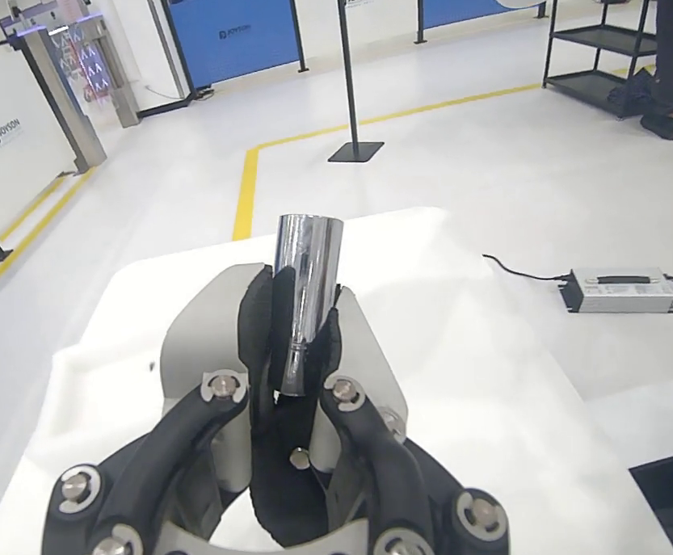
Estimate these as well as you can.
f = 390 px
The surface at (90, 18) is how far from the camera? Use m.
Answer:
3.738m.
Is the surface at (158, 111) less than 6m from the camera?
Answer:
Yes.
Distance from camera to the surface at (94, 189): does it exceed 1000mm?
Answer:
Yes.
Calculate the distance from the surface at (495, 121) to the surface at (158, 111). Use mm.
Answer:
3968mm.
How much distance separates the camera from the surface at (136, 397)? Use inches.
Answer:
16.3in.
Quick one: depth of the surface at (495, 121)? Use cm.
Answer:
264.5cm.
